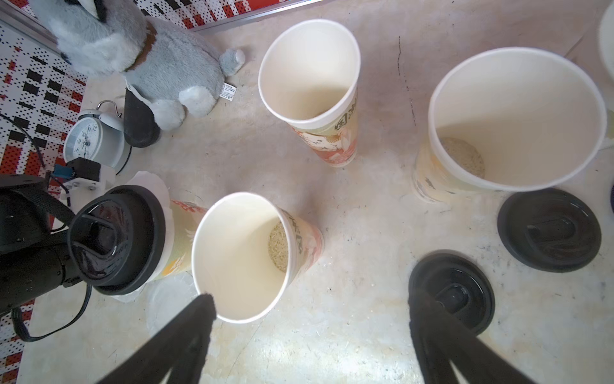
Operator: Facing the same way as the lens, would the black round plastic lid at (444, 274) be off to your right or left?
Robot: right
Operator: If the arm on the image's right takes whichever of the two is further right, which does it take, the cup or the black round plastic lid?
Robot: the black round plastic lid
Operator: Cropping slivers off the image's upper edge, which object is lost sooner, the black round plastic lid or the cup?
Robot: the cup
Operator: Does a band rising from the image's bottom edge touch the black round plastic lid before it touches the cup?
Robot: yes
